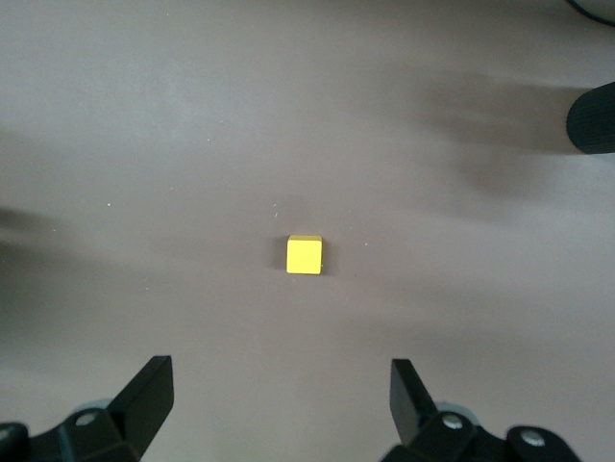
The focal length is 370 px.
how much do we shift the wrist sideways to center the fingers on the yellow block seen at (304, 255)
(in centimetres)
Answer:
Right 0.6cm
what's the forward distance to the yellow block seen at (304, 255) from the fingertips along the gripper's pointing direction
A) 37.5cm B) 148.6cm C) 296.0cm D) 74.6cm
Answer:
A)
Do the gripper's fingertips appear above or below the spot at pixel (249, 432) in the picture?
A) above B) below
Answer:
A)
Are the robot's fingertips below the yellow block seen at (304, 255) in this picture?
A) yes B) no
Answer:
A)
